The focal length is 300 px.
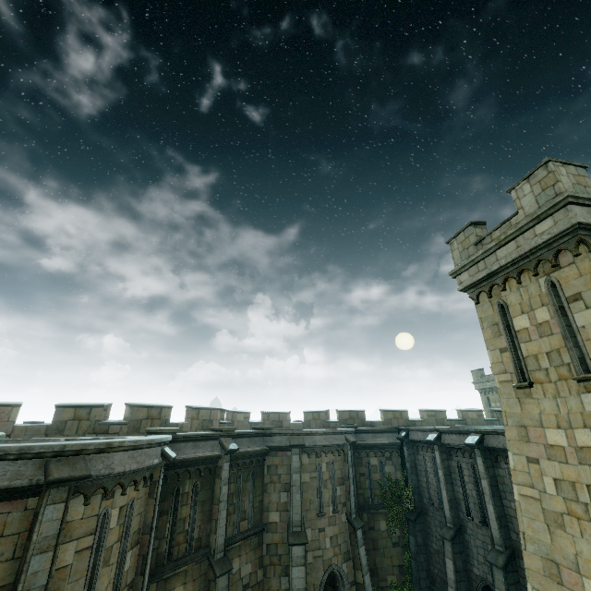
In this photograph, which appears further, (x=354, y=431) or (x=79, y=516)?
(x=354, y=431)

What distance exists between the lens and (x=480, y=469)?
45.8 feet

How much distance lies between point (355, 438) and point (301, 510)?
5.80 m

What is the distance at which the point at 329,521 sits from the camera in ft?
53.3

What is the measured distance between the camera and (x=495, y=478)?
13594 mm

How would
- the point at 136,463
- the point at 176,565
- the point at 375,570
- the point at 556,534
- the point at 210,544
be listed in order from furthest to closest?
the point at 375,570 > the point at 210,544 > the point at 176,565 > the point at 136,463 > the point at 556,534

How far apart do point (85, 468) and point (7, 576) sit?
2.14 meters

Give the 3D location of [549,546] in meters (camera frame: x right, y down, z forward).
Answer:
(6.06, 5.97, 7.04)

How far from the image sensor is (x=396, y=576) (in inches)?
687

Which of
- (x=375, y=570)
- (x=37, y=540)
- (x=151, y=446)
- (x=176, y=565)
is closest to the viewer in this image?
(x=37, y=540)

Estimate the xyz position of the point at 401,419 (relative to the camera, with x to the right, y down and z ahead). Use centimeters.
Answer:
(896, 1052, 2503)

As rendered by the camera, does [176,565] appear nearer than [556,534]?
No

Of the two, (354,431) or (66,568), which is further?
(354,431)

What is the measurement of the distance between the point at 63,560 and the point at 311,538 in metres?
12.5

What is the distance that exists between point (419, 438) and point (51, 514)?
61.4 ft

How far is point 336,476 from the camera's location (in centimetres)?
1750

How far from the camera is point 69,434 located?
13852 millimetres

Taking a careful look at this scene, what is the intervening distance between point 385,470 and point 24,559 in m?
19.1

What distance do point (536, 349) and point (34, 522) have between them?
12.8 m

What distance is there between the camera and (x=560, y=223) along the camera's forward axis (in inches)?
288

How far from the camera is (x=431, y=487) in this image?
1788 cm

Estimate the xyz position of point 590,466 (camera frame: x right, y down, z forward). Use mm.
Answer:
(6463, 3752, 6473)

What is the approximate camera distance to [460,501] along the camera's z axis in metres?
15.6
